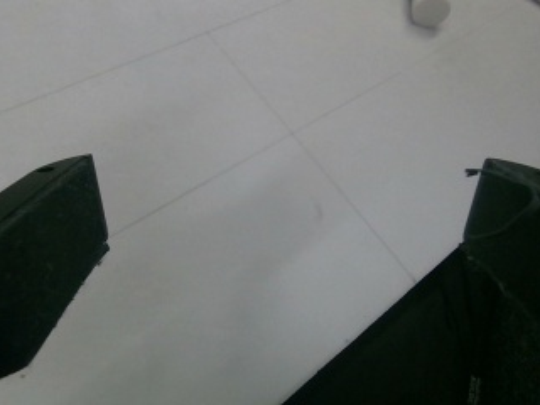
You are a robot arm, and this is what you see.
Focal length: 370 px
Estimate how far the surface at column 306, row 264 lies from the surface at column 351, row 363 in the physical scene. Approx. 5.0 cm
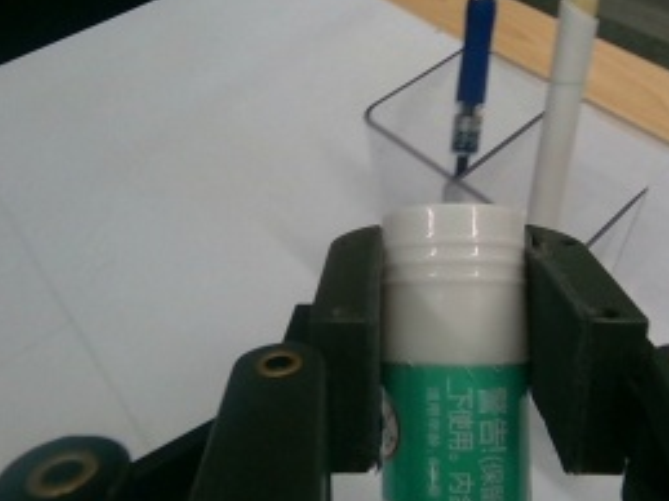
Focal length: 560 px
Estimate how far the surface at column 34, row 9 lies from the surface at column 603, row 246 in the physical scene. Approx. 74.0 cm
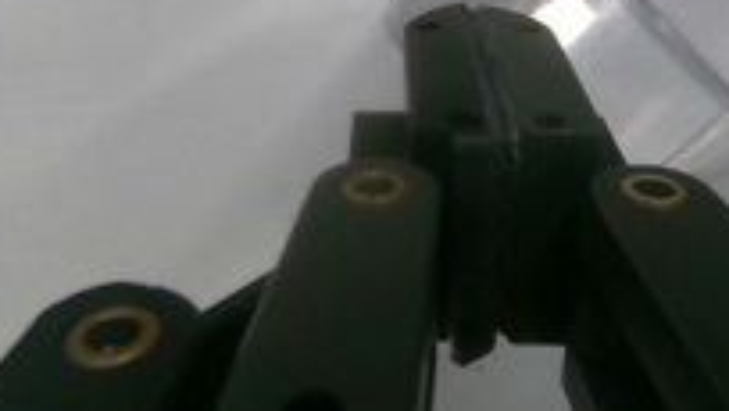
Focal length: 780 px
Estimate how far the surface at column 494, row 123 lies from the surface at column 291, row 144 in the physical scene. Approx. 5.5 cm
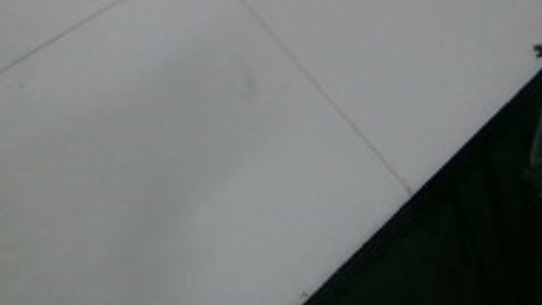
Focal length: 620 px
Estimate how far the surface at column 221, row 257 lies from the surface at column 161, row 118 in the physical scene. Approx. 4.5 cm
